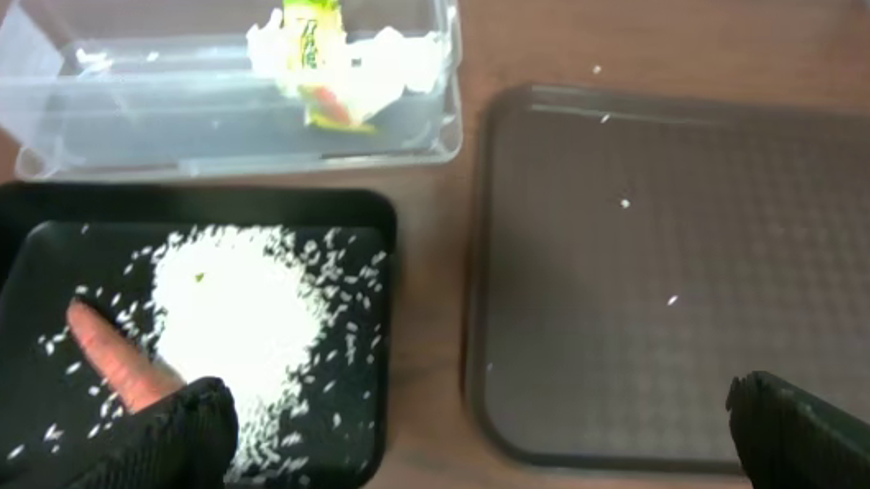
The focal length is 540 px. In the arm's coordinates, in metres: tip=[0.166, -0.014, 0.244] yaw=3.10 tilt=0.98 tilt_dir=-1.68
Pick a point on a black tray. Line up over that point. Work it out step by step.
Black tray: pixel (25, 253)
Going straight down, the gripper lands at: (434, 485)
Offset right in the image ≈ -0.288 m
Offset up in the image ≈ 0.138 m
Image right, in the arm's axes = (cos(yaw), sin(yaw)) = (cos(3.10), sin(3.10)) = (-0.999, 0.042)
Image up, in the arm's axes = (-sin(yaw), cos(yaw)) = (-0.042, -0.999)
Move = offset right × image right + offset up × image up = -0.288 × (-0.999, 0.042) + 0.138 × (-0.042, -0.999) = (0.282, -0.150) m
New position = tip + move = (0.166, -0.014) + (0.282, -0.150) = (0.448, -0.164) m
Length of the move = √(0.282² + (-0.150)²) = 0.319 m
Lined up before moving (within 0.02 m)? 0.319 ≥ 0.02, so no
